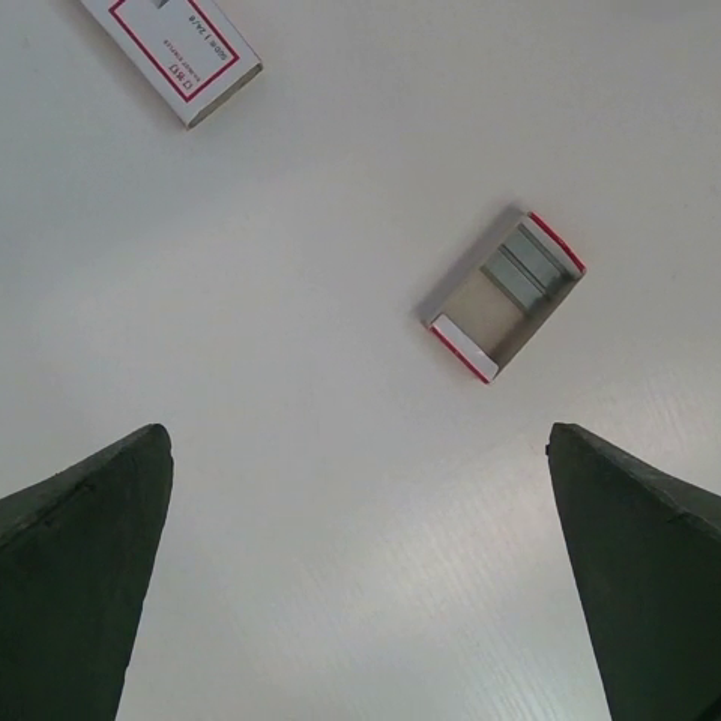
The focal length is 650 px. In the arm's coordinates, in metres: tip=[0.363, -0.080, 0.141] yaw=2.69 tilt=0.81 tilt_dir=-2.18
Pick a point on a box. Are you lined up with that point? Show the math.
Box: at (193, 56)
Going straight down, the gripper lands at: (313, 380)
Error right in the image ≈ -0.045 m
Error up in the image ≈ 0.126 m
Image right, in the arm's axes = (cos(yaw), sin(yaw)) = (cos(2.69), sin(2.69)) = (-0.900, 0.436)
Image up, in the arm's axes = (-sin(yaw), cos(yaw)) = (-0.436, -0.900)
Move = error right × image right + error up × image up = -0.045 × (-0.900, 0.436) + 0.126 × (-0.436, -0.900) = (-0.014, -0.133) m
Goal = tip + move = (0.363, -0.080) + (-0.014, -0.133) = (0.349, -0.213) m
Length of the move = √((-0.014)² + (-0.133)²) = 0.134 m
Lined up (within 0.02 m)? 0.134 ≥ 0.02, so no
